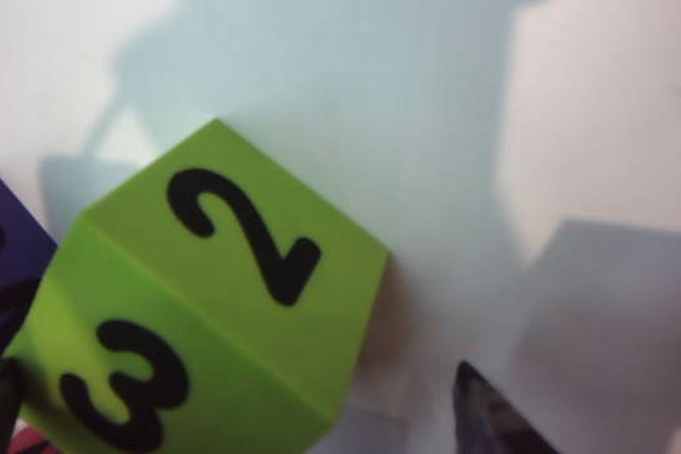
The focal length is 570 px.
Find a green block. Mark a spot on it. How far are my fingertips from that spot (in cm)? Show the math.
Where the fingertips would meet: at (233, 382), depth ≈ 9.5 cm
Green block: at (196, 321), depth ≈ 8.0 cm
Forward = object depth − fingertip depth = 8.0 − 9.5 = -1.5 cm
Right of the fingertips ≈ -0.4 cm
Down from the fingertips ≈ -1.4 cm
Total distance = √(forward² + right² + down²) = √((-1.5)² + (-0.4)² + (-1.4)²) = 2.1 cm
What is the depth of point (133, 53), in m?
0.125
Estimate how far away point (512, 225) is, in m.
0.114
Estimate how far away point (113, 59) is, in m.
0.127
